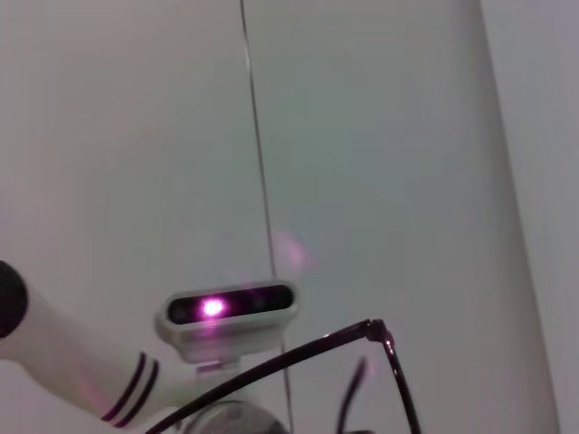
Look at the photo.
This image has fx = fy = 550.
Which is the closer of the two, the surface at x=59, y=269 or the surface at x=450, y=95? -> surface at x=59, y=269
Give me the range from the camera to the surface at x=194, y=176. (Unit: centimetres) Leave out the unit. -> 78.2
Depth estimate for the surface at x=252, y=54, please. (Unit: centimetres) Leave out the unit. -> 80.7
dist the surface at x=297, y=117 to the surface at x=74, y=172 (centimetres)? Leave out the unit. -> 32.2
I want to know how far the surface at x=297, y=117 is from the camera. (Unit: centimetres) Leave out the unit. -> 81.3
